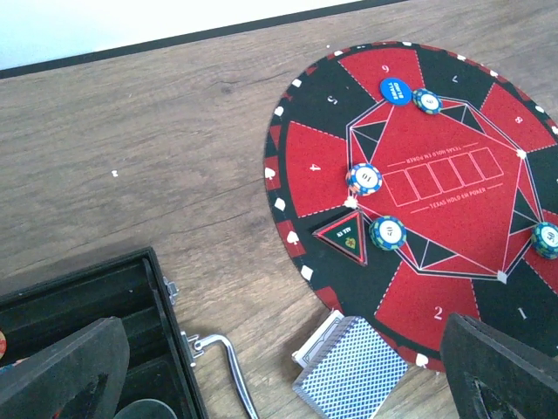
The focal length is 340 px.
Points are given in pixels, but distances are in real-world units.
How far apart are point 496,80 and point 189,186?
1.701 feet

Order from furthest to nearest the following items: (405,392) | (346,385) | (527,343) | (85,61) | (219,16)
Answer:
(219,16), (85,61), (527,343), (405,392), (346,385)

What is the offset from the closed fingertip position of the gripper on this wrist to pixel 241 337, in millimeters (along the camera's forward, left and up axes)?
(243, 41, -89)

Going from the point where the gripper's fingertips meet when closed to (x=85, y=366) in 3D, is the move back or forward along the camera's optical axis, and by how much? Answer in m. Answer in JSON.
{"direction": "back", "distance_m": 0.019}

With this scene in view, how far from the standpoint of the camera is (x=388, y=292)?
381mm

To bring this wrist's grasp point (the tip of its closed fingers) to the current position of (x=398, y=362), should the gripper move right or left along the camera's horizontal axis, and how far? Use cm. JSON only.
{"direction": "right", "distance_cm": 10.7}

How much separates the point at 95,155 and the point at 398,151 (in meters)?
0.377

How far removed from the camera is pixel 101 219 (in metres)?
0.358

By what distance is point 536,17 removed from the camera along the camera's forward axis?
25.43 inches

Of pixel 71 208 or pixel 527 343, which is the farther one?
pixel 527 343

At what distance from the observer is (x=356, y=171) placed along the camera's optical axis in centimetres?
41.9

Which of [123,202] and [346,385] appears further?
[123,202]

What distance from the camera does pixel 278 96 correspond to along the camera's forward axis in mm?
462

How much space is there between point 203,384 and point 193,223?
161mm

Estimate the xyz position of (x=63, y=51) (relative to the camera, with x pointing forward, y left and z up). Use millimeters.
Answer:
(439, 285, 210)

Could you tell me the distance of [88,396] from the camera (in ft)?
0.265

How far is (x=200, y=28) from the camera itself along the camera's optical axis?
1.593ft

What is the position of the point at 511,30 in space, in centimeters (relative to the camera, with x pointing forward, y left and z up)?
(61.4, -41.6, 33.0)

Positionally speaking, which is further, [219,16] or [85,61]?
[219,16]

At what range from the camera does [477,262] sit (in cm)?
41.7

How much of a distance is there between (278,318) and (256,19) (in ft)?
1.419

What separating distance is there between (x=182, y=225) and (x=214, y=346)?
12.9 centimetres

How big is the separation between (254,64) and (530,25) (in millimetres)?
544

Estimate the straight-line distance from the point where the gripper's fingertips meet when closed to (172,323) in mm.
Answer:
235

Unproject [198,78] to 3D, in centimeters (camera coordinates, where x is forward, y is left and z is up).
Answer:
(45.1, 11.2, 17.8)

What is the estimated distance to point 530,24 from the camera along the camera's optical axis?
0.633 m

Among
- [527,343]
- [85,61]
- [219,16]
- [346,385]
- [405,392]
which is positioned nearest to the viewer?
[346,385]
